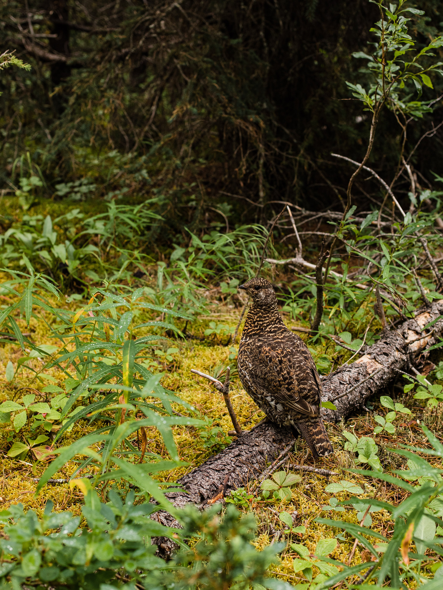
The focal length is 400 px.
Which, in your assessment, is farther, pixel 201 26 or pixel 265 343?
pixel 201 26

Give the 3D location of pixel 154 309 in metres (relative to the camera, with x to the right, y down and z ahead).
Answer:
(-0.38, 0.08, 2.32)

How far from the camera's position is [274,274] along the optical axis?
16.2ft

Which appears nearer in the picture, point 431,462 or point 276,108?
point 431,462

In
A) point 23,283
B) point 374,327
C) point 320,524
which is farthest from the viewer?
point 374,327

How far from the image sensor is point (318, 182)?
6473 millimetres

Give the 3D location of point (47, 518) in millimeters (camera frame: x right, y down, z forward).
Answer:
(-616, 792, 1427)

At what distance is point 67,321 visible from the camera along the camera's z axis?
9.91 feet

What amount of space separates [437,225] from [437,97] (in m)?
1.84

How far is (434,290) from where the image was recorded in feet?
15.4

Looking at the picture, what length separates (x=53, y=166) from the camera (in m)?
6.54

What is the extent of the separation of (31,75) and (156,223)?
3.18 meters

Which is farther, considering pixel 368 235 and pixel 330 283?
pixel 330 283

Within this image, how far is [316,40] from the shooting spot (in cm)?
571

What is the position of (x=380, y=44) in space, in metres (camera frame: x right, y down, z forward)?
(1.21, -1.91, 3.07)

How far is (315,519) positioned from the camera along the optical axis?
5.82 feet

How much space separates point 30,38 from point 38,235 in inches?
136

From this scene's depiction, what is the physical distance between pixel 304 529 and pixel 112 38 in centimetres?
587

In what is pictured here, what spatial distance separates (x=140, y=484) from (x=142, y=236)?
4.41 m

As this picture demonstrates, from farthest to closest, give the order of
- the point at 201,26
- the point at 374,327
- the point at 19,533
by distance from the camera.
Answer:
the point at 201,26 → the point at 374,327 → the point at 19,533

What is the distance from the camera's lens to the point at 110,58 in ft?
17.9

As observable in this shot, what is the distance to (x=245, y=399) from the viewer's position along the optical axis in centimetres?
363

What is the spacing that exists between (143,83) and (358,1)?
3252 millimetres
